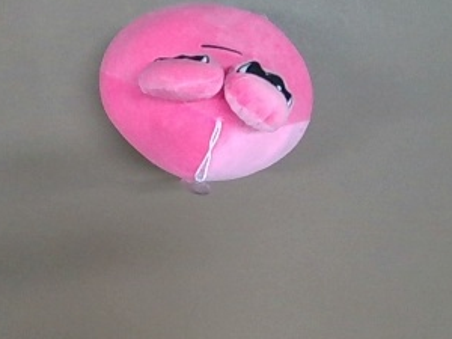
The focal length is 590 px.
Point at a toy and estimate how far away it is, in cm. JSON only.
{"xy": [204, 85], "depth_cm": 41.4}
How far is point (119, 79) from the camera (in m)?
0.495
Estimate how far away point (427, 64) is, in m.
0.584
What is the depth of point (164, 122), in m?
0.470
